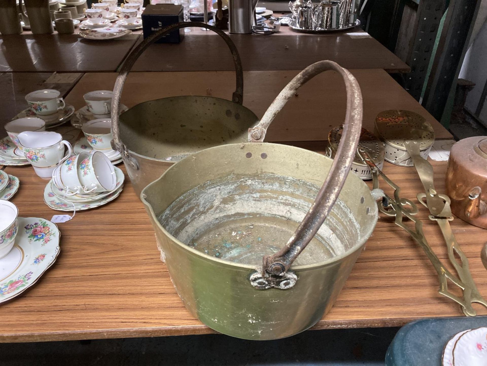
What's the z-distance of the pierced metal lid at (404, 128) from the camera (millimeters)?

Looks like 1056 mm.

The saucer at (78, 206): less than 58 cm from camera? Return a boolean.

false

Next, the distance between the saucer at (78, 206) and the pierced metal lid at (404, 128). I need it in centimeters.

They're about 64.2 cm apart.

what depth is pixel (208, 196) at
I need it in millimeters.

The camera is 890 mm from pixel (208, 196).

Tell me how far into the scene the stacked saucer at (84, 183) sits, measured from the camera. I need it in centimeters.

Around 94.6 cm.

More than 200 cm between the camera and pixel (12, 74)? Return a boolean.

false

